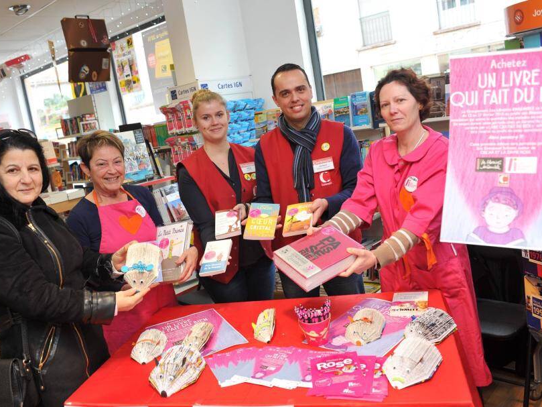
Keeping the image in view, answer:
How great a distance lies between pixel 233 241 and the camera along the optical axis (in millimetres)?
2547

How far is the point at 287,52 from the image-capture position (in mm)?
5842

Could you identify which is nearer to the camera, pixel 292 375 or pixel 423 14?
pixel 292 375

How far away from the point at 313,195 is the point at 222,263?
0.69 meters

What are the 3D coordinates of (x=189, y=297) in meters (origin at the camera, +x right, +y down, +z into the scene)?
(-0.69, 0.79, 4.03)

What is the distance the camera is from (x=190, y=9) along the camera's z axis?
5.82 meters

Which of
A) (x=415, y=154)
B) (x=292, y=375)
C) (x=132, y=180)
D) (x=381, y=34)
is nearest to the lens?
(x=292, y=375)

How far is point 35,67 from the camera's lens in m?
13.2

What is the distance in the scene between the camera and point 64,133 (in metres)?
9.60

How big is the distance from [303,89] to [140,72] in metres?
7.86

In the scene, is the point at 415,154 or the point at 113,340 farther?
the point at 113,340

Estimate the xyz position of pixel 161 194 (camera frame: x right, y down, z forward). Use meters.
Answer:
(-1.01, -0.08, 4.43)

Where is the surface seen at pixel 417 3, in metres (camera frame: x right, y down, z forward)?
(1.59, -2.17, 5.25)

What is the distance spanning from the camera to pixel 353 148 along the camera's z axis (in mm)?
2486

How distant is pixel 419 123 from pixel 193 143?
3.50 m

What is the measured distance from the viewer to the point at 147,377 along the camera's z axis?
5.46ft

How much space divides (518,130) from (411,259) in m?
0.81

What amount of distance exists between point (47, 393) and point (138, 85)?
8.77m

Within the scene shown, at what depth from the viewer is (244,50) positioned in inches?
247

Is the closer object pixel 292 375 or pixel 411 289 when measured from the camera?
pixel 292 375

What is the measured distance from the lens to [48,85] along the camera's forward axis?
527 inches

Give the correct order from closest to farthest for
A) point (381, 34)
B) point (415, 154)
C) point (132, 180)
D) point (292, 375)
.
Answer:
point (292, 375) < point (415, 154) < point (132, 180) < point (381, 34)

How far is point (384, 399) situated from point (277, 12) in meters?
5.30
